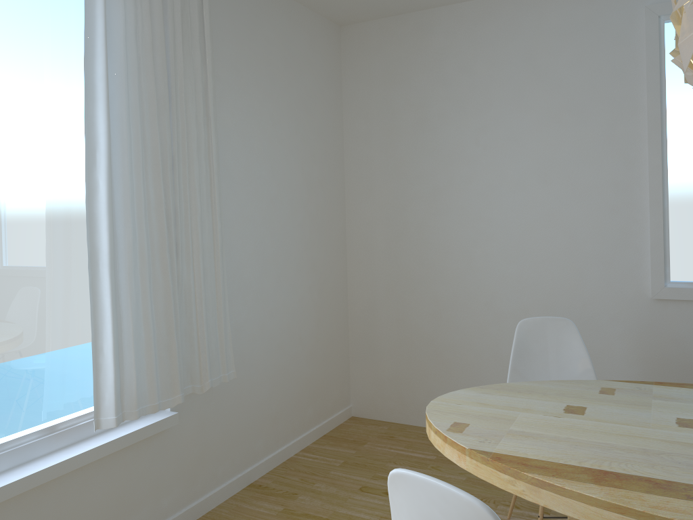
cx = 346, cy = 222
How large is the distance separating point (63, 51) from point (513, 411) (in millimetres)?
2125

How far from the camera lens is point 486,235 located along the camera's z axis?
369 cm

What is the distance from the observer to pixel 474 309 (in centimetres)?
374

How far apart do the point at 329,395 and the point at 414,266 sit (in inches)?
39.7

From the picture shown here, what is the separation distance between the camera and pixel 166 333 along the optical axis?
2.48 meters

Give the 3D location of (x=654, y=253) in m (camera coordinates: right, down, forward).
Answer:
(1.65, 0.17, 3.22)

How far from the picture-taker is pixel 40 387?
2.22 meters

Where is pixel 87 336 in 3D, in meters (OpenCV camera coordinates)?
(-1.04, 0.46, 2.40)

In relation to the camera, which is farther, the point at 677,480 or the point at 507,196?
the point at 507,196

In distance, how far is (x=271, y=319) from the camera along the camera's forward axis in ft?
11.0

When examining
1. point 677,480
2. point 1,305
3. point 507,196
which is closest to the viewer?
point 677,480

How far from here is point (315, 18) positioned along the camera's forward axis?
3.84m

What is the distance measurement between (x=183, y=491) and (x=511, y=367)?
159 cm

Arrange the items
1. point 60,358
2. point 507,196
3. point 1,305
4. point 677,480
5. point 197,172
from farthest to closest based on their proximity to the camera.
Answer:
point 507,196
point 197,172
point 60,358
point 1,305
point 677,480

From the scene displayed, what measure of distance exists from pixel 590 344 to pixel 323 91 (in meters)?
2.25

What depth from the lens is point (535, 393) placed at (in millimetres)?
2170

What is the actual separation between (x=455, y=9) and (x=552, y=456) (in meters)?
2.91

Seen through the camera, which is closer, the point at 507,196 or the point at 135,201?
the point at 135,201

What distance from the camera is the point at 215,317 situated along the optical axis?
2.83 metres

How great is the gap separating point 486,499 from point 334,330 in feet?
4.79

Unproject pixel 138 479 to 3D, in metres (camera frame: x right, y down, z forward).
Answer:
(-0.87, 1.07, 2.49)

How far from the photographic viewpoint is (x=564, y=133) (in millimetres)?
3469

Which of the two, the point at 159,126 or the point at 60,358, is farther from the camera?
the point at 159,126
